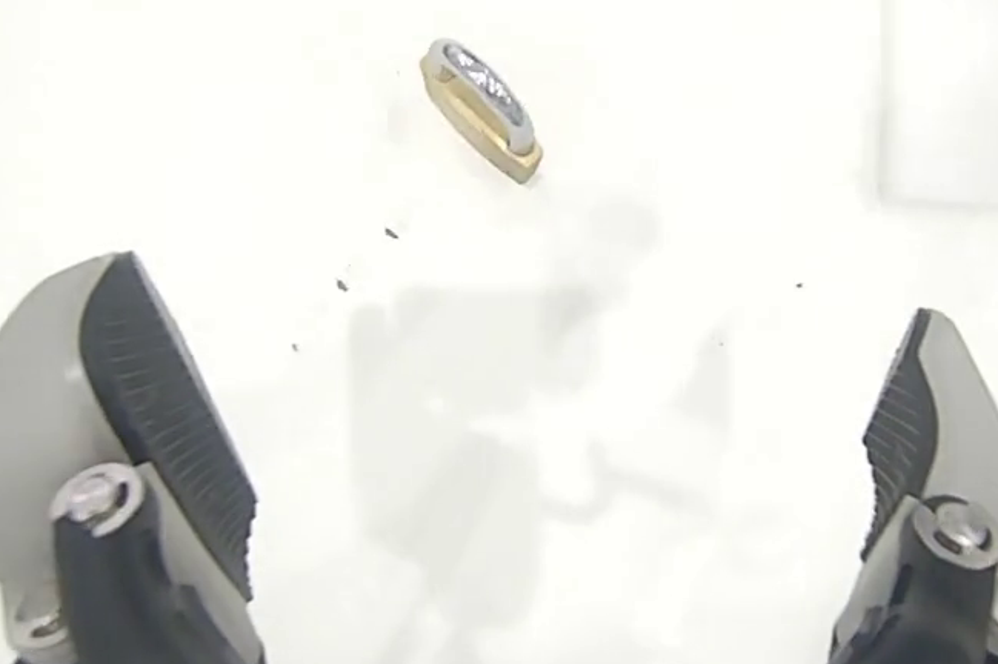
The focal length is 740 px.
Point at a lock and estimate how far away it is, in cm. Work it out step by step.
Location: (482, 112)
Edges: (426, 52), (539, 165)
Size in the image = sqrt((539 - 426)**2 + (165 - 52)**2) = 160 px
True size ~ 5.0 cm
Depth = focal length * true size / size in the image = 740 * 5.0 / 160 = 23.1 cm
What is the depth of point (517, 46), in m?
0.26
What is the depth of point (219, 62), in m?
0.25
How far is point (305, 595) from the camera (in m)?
0.25
